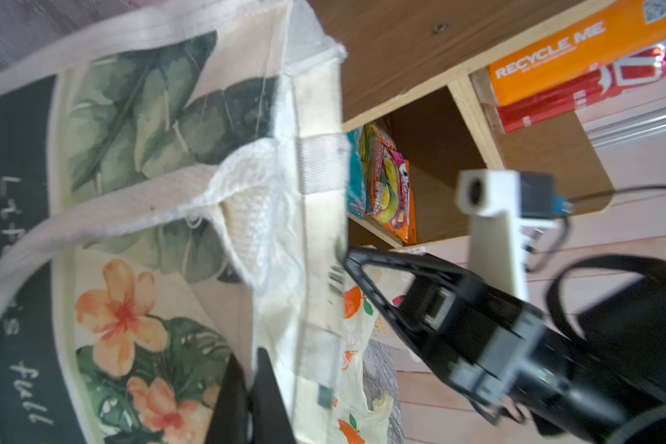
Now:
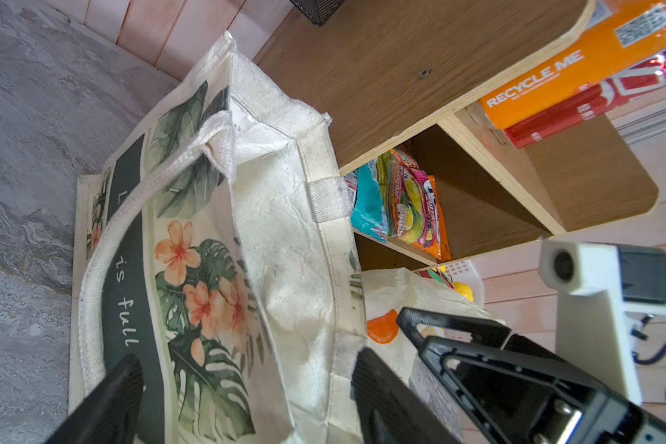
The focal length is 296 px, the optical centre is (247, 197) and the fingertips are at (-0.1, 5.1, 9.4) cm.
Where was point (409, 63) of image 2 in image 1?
[422, 16]
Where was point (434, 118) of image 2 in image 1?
[445, 78]
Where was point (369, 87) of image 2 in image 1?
[374, 41]
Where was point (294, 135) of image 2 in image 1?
[292, 73]
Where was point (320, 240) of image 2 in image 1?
[303, 217]
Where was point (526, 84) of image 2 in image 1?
[540, 55]
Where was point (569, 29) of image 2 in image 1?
out of view
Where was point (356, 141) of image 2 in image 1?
[355, 99]
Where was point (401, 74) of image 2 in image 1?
[412, 28]
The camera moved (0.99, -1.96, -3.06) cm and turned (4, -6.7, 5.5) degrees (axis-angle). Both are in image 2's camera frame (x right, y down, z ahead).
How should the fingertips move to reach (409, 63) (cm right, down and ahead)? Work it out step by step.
Match in image 1: (422, 16)
Lens distortion: small
Without the rotation = (422, 16) rotated by (-4, 6.7, -5.5) degrees = (445, 13)
Shift in y = 13 - 63 = -50 px
Pixels from centre = 13 - 197 = -184 px
Depth = (focal length × move down - pixels from centre × move ahead) / shift = (296 × (-1.96) - (-184) × (-3.06)) / (-50) = (-580.16 - 563.04) / (-50) = -1143.2 / (-50) = 22.9 cm
Right of the camera ≈ 12.6 cm
Down from the camera ≈ -9.7 cm
From the fingertips = (right, down, depth) - fingertips = (12.6, -9.7, 22.9) - (-0.1, 5.1, 9.4) = (12.7, -14.8, 13.5) cm
Would closing now pinch that exact spot? no
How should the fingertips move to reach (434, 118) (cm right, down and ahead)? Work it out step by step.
Match in image 1: (445, 78)
Lens distortion: small
Without the rotation = (445, 78) rotated by (-4, 6.7, -5.5) degrees = (480, 71)
Shift in y = 71 - 118 = -47 px
Pixels from centre = 71 - 197 = -126 px
Depth = (focal length × move down - pixels from centre × move ahead) / shift = (296 × (-1.96) - (-126) × (-3.06)) / (-47) = (-580.16 - 385.56) / (-47) = -965.72 / (-47) = 20.5 cm
Right of the camera ≈ 13.0 cm
Down from the camera ≈ -5.2 cm
From the fingertips = (right, down, depth) - fingertips = (13.0, -5.2, 20.5) - (-0.1, 5.1, 9.4) = (13.1, -10.3, 11.1) cm
Would closing now pinch that exact spot? no
